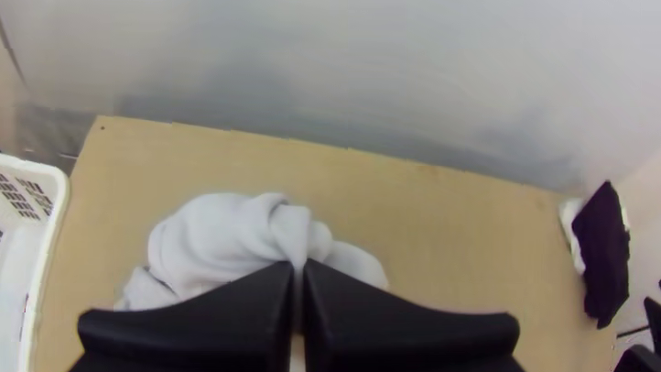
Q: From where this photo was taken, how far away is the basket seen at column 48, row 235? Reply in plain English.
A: Close to 31.6 centimetres.
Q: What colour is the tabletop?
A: Light tan
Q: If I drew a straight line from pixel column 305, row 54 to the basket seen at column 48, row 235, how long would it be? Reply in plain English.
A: About 50.6 centimetres, straight-line.
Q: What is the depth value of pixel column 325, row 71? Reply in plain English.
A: About 53.3 centimetres from the camera.
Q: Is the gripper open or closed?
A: The gripper is closed, or very nearly so.
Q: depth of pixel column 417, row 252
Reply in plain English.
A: Around 46.6 centimetres.
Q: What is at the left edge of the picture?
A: It is a white plastic basket with holes in its side.
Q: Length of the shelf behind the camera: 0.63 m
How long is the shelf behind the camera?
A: The shelf behind the camera is 0.63 m long.
